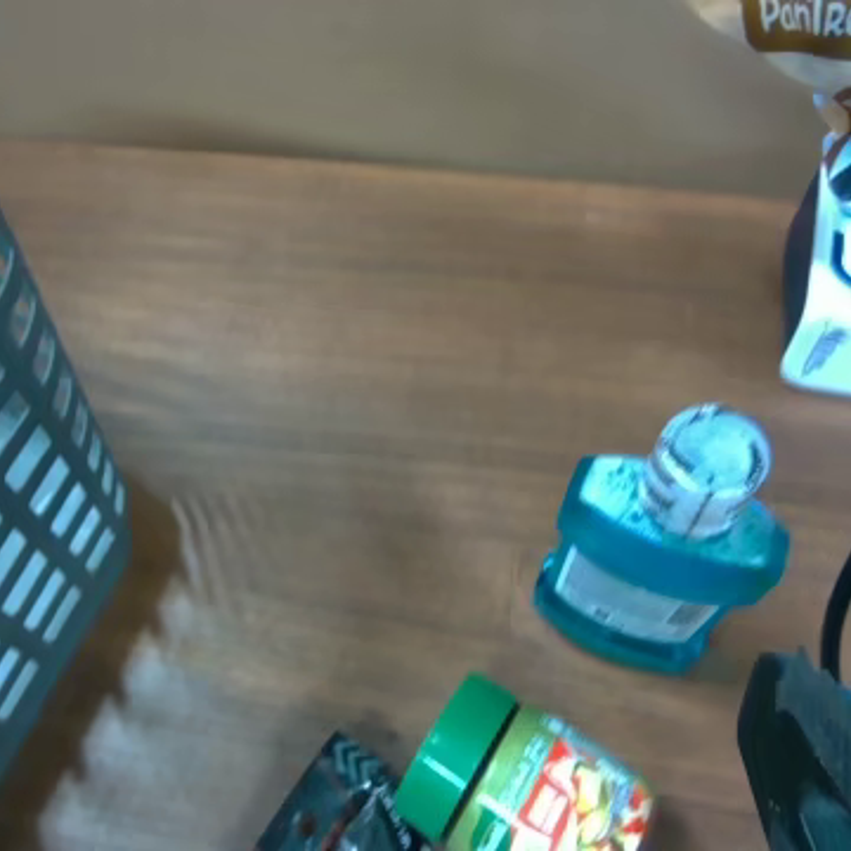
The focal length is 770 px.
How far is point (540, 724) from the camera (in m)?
0.30
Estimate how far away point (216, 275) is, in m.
0.53
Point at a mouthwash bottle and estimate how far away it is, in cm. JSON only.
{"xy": [672, 551], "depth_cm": 25.5}
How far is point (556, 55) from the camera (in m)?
0.47
